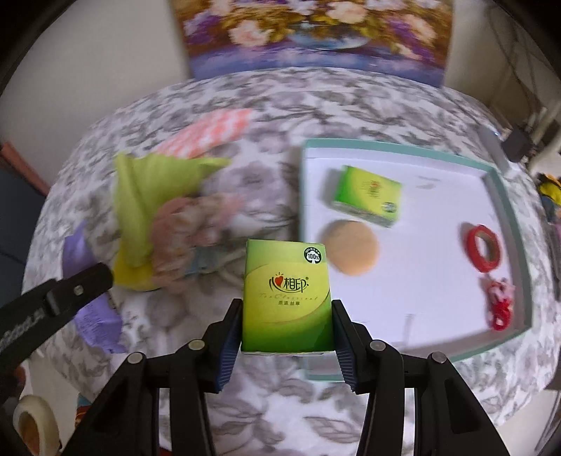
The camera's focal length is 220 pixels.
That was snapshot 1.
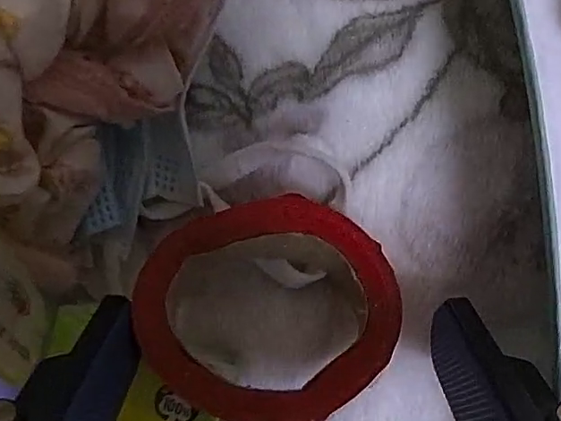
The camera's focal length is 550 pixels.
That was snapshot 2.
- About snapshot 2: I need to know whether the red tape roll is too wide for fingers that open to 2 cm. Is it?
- yes
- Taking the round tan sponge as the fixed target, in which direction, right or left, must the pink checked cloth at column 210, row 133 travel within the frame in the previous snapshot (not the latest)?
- right
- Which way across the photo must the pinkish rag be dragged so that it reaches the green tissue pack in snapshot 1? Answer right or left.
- right
